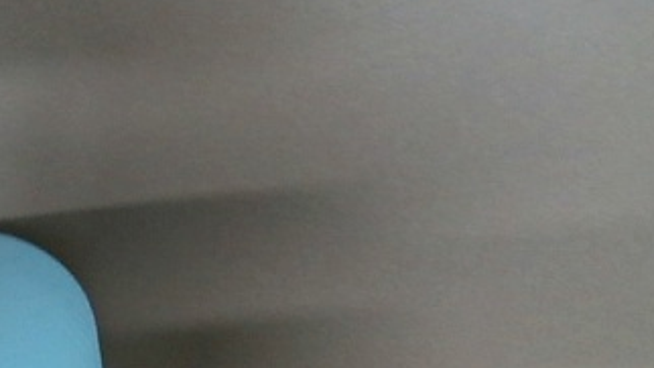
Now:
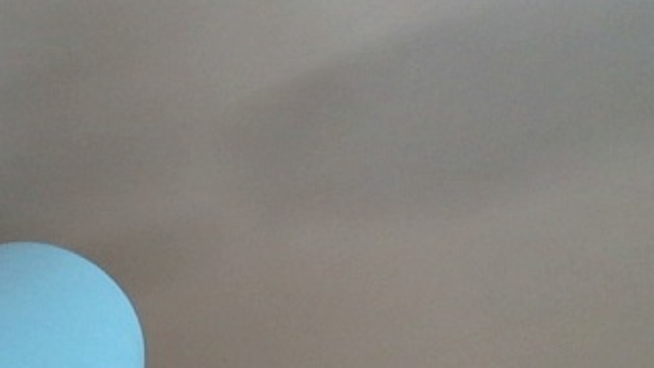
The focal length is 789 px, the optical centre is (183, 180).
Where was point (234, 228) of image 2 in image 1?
out of view
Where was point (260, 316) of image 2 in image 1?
out of view
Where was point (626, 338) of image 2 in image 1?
out of view
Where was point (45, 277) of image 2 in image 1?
moved
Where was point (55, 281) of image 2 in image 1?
moved
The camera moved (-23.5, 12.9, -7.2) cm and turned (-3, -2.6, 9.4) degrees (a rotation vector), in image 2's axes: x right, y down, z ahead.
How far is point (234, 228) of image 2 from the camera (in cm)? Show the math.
Same point in image 1: out of view, so can't triangulate
Depth ≈ 32.7 cm
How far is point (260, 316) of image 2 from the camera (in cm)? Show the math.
Same point in image 1: out of view, so can't triangulate
Depth ≈ 34.3 cm
